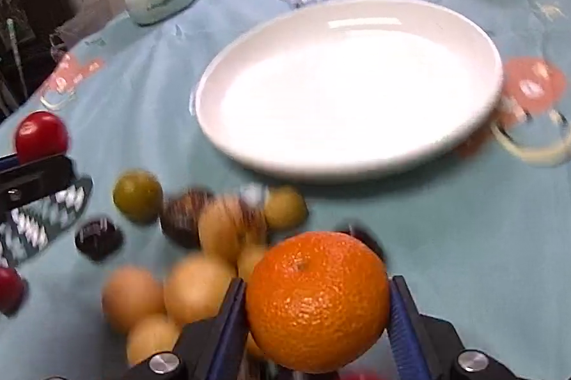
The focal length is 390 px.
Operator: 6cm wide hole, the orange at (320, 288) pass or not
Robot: Yep.
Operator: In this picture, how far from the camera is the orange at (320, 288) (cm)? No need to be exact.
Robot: 10cm.
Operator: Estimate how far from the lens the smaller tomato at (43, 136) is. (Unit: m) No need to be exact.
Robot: 0.15m.
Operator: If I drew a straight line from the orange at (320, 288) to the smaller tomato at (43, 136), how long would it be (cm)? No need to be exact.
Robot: 15cm.
